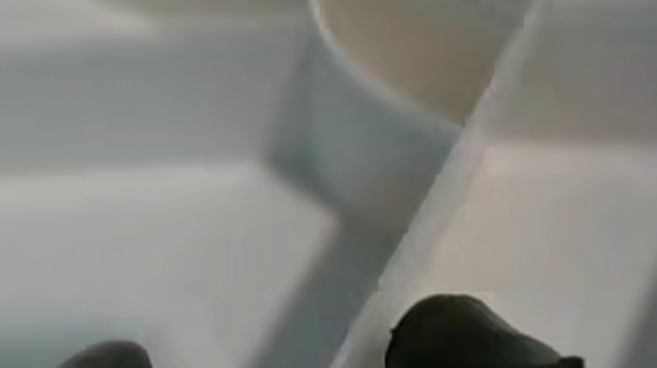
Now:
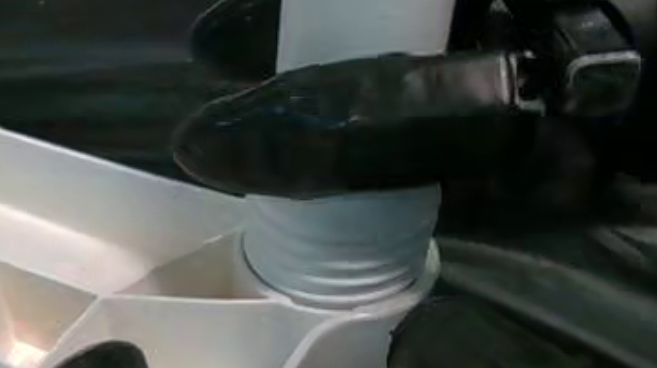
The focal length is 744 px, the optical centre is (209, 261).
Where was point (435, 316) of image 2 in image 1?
on the gripper
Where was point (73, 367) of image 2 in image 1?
on the gripper
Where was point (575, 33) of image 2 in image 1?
out of view
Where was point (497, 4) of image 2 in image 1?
out of view
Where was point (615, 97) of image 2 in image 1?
out of view
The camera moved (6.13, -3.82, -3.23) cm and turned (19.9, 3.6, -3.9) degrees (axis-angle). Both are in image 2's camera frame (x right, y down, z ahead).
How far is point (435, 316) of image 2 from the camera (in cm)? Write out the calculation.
In image 1: it moves with the camera, so can't triangulate
Estimated depth ≈ 9.6 cm
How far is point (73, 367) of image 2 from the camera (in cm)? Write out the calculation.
In image 1: it moves with the camera, so can't triangulate
Estimated depth ≈ 8.9 cm
